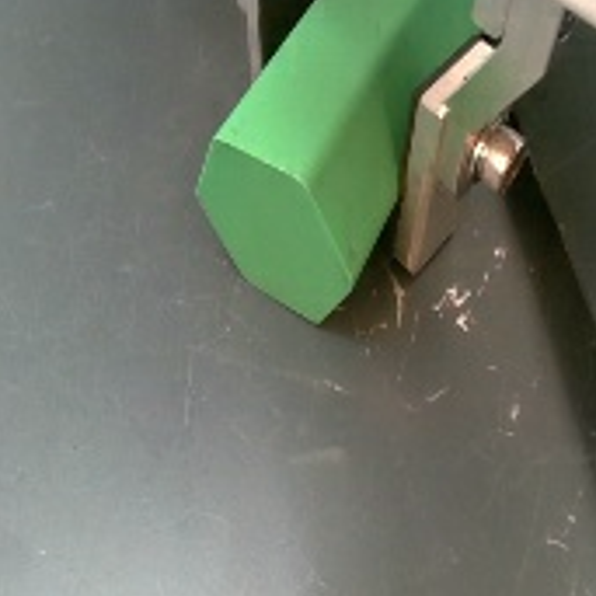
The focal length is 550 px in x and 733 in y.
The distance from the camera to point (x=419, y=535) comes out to 4.3 inches.
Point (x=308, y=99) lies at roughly 4.4 inches from the camera.
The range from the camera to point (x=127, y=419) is 4.8 inches.
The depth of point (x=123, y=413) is 4.8 inches.
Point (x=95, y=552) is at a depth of 4.3 inches.
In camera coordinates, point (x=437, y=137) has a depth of 4.2 inches.
